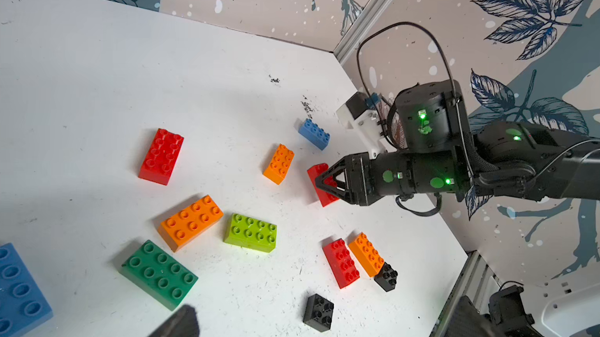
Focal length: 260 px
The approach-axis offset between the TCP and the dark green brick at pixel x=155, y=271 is 12.2 cm.
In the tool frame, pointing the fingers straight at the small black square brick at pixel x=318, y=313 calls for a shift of 0.6 cm left and 22.2 cm down.
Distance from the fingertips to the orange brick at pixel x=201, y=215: 26.0 cm.
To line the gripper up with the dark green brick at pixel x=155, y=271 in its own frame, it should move 16.3 cm left and 11.2 cm down.
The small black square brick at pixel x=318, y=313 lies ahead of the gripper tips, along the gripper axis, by 15.8 cm.
